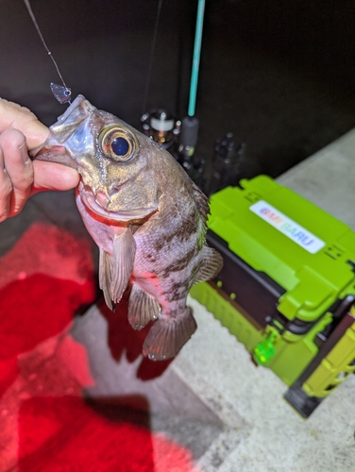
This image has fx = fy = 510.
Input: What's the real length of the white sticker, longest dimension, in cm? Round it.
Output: approx. 14 cm
